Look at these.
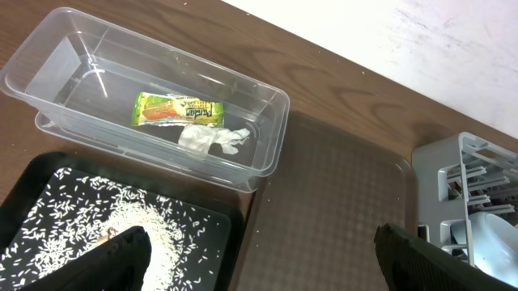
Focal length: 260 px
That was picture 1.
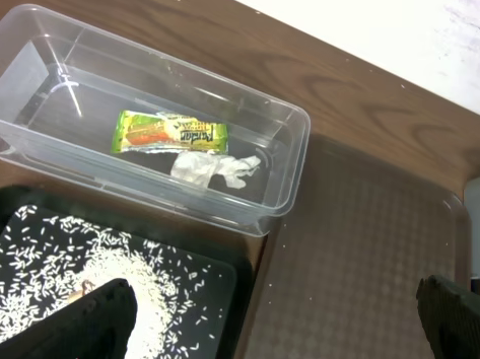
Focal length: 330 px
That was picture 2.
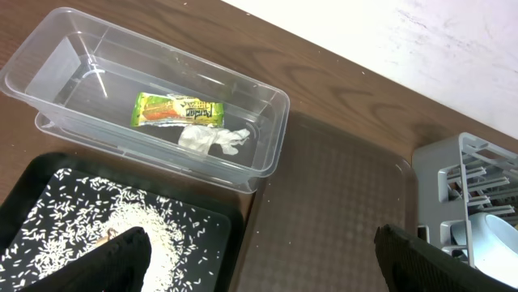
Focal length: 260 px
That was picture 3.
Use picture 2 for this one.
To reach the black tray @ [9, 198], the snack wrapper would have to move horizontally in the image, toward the left.
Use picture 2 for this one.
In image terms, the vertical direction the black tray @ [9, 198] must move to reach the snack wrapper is up.
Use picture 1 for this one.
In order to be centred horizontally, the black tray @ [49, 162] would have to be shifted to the right.
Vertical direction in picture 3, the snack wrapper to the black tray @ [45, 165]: down.
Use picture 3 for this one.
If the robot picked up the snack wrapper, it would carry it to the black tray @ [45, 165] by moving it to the left in the frame.
